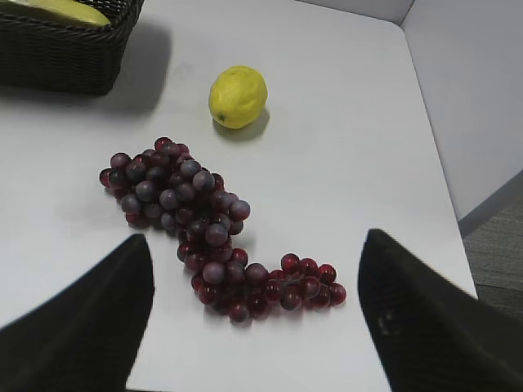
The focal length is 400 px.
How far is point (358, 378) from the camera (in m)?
0.302
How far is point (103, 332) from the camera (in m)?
0.085
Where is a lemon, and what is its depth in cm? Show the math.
Pixel: (238, 97)
Endpoints: (219, 123), (256, 70)
Apparent span = sqrt((256 - 219)^2 + (123 - 70)^2) = 65 px
True span: about 6.7 cm
Depth = focal length * true span / apparent span = 400 * 6.7 / 65 = 41.2 cm
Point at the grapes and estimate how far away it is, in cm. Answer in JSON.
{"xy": [205, 221], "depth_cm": 31.6}
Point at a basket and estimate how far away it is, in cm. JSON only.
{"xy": [66, 57], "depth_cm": 38.0}
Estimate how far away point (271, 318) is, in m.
0.319
